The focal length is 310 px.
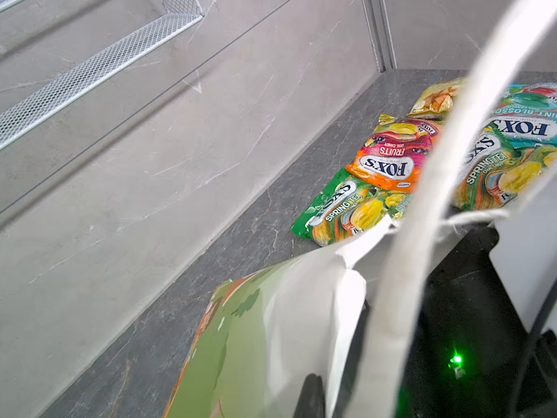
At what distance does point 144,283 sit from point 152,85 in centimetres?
30.5

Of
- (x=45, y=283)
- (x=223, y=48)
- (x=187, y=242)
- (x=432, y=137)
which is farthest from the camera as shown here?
(x=187, y=242)

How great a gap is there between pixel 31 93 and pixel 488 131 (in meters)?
0.601

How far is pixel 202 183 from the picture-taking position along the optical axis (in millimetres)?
589

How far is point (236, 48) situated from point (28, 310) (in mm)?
487

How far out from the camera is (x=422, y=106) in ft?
1.647

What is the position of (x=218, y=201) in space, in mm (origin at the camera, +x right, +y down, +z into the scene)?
(-107, -14, 615)

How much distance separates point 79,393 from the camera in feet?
1.632

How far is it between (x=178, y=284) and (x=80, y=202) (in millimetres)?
181

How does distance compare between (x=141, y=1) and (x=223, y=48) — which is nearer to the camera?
(x=141, y=1)

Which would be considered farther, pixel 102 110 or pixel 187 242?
pixel 187 242

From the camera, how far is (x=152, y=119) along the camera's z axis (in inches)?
20.43

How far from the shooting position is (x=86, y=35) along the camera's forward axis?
1.473 ft

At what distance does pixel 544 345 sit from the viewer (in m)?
0.086

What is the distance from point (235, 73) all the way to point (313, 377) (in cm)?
56.0

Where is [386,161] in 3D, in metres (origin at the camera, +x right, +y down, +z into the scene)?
(0.180, -0.074, 0.491)

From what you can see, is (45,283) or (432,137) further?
(45,283)

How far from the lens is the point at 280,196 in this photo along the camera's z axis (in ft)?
1.933

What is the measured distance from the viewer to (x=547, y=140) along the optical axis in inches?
14.42

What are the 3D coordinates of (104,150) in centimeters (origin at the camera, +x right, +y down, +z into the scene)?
(-24.5, -7.7, 49.5)

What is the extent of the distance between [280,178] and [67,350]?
432 millimetres

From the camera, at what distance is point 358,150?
574mm

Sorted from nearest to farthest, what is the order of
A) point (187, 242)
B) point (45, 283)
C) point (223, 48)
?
point (45, 283)
point (223, 48)
point (187, 242)
